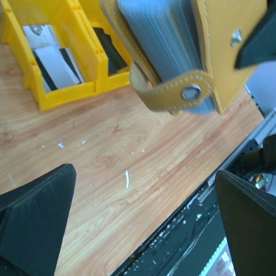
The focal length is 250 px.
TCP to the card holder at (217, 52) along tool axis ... 3.0 cm
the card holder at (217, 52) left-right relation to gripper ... Right
